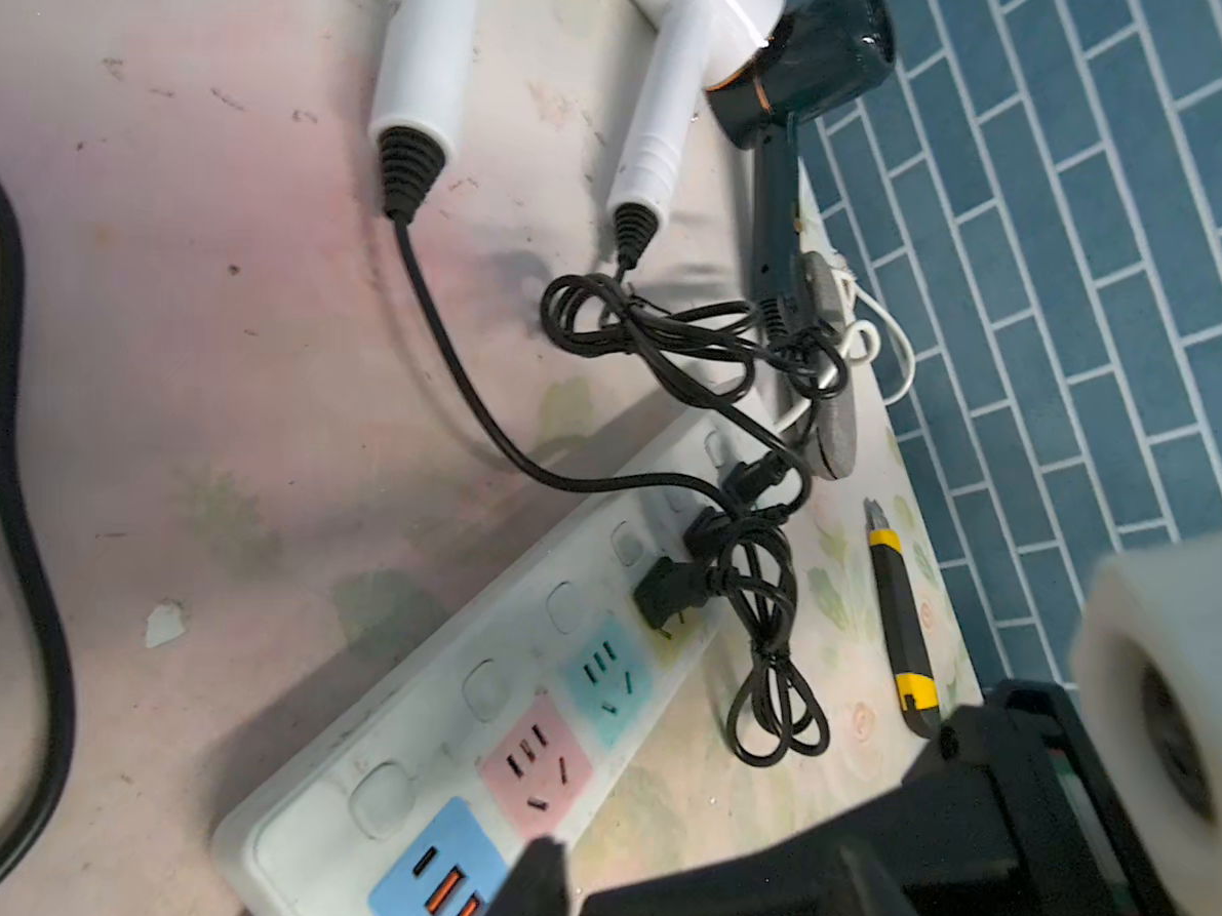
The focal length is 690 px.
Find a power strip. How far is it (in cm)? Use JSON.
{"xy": [483, 750], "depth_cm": 21.1}
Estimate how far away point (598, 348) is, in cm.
30.2
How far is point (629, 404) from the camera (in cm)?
34.4
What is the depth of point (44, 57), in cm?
19.4
